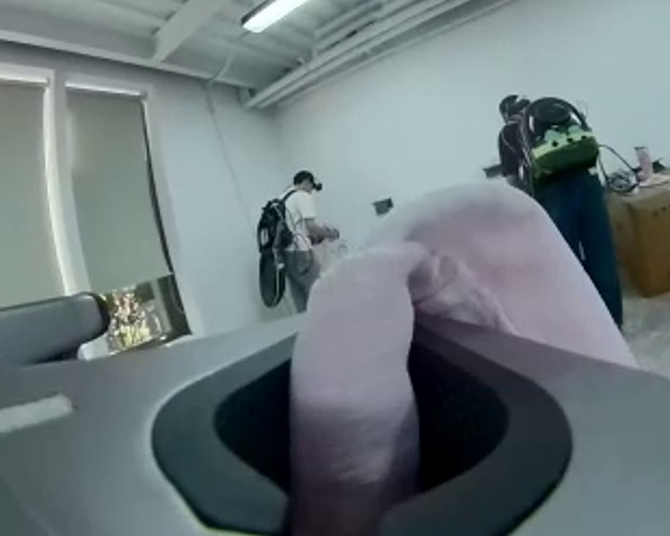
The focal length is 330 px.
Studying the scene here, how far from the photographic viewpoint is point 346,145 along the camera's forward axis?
3128 mm

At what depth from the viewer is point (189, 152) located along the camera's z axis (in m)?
2.688

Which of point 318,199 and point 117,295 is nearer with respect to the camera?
point 117,295

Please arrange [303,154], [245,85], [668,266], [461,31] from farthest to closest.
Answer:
[303,154] > [245,85] > [461,31] > [668,266]

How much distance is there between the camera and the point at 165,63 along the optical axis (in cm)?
218.9

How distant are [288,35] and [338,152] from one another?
1272 mm

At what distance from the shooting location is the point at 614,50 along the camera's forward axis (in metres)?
1.572

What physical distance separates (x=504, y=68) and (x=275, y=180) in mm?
2571

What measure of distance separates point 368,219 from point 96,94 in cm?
266.6

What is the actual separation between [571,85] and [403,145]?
62.27 inches

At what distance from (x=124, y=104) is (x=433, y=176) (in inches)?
108.44

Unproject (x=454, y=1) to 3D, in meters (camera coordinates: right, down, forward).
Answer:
(0.912, -1.996, 1.807)

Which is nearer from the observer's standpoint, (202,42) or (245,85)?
(202,42)

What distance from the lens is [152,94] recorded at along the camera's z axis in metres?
2.351

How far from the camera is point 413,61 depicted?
98.03 inches

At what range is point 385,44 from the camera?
8.132 ft

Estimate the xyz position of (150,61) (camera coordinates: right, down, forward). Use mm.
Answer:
(-1537, -1494, 2075)

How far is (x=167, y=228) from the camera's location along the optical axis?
2.541m

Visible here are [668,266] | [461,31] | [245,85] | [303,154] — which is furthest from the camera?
[303,154]

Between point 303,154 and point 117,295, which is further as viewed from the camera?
point 303,154

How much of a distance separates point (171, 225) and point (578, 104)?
3.421m

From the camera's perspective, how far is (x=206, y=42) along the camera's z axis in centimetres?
227.3

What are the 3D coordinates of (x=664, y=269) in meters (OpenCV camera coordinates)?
(1.880, 0.176, 1.413)
